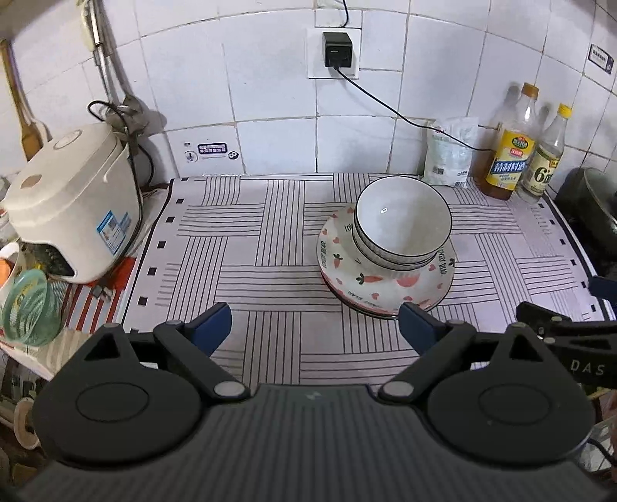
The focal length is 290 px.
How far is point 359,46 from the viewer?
0.383 metres

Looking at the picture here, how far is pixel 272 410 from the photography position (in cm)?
5.4

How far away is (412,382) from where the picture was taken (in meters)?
0.062

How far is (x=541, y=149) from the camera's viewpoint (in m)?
0.442

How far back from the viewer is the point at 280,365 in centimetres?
33.5

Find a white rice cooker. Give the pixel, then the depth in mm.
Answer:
[73,201], 304 mm

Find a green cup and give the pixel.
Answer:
(31, 309)

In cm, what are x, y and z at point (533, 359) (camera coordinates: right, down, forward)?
(6.9, 3.8, 6.5)

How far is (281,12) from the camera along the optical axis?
34.2 centimetres

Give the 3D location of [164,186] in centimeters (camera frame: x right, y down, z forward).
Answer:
(-32.6, -11.7, 57.4)

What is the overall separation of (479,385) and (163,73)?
563 millimetres

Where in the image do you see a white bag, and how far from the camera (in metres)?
(449, 155), 0.487 metres

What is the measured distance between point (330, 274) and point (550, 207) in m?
0.585

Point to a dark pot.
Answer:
(594, 209)

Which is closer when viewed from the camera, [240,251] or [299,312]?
[299,312]

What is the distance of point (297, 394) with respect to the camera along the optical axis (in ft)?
0.194

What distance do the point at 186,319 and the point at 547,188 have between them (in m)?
0.901

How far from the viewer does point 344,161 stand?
56.5cm

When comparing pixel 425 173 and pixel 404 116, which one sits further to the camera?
pixel 425 173

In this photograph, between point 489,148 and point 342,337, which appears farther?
point 489,148

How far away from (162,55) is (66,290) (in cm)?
46.4
